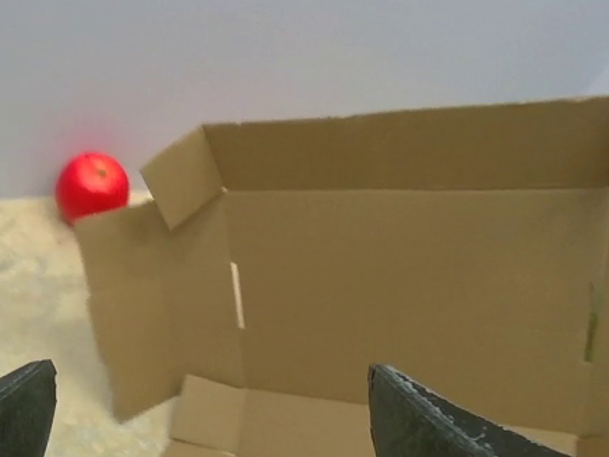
(1) Suppose the planner mirrors the frame horizontally. Which side, left or right, holds the red ball?
Solution: right
(2) If the camera turned toward the red ball and badly overshot, from which edge of the view would the red ball leave, left or right?
Solution: right
(3) The paper box at 468,246 should sit in the middle of the final image. Trimming is not allowed, only adding canvas: which side, left or right?
Solution: right
(4) With pixel x increasing to the right, is the image centre's x minus the paper box at 468,246's x-coordinate positive or negative?
Solution: negative
